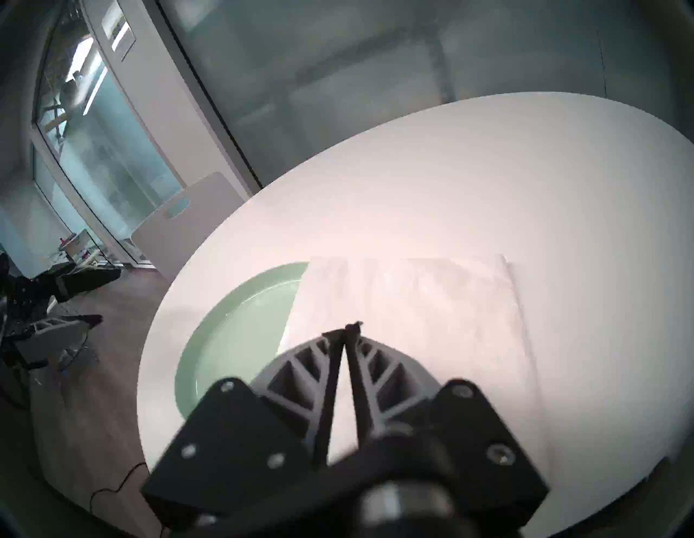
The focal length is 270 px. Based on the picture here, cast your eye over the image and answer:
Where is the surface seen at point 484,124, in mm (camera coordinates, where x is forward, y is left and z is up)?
(485, -284, 284)

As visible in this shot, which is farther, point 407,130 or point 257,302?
point 407,130

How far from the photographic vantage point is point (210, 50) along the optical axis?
90.6cm

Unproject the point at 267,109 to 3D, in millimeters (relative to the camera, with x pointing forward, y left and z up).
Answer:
(1036, 311, 649)

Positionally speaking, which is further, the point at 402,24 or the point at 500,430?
the point at 402,24

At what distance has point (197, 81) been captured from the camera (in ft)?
3.348

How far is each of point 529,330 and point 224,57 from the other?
130.4 centimetres

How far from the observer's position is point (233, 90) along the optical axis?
102.1 centimetres

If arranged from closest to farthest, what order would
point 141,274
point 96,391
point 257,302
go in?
1. point 257,302
2. point 96,391
3. point 141,274

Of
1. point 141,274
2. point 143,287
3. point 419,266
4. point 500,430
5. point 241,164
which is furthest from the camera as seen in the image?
point 141,274

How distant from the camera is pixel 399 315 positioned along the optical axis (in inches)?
8.71

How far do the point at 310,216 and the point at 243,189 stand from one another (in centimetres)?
101.0

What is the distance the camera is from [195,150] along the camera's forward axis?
1248 millimetres

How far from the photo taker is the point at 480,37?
0.581m

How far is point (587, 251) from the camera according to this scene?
19.4cm

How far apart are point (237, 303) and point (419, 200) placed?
0.899ft

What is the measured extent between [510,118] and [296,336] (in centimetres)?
56.6

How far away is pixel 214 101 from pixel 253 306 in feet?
4.016

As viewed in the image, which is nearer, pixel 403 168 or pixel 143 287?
pixel 403 168

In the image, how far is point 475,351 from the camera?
174 millimetres

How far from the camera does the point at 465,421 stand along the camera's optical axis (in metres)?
0.063

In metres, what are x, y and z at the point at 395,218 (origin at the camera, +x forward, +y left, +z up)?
(0.348, -0.071, 0.064)

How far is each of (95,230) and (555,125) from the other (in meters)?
4.932
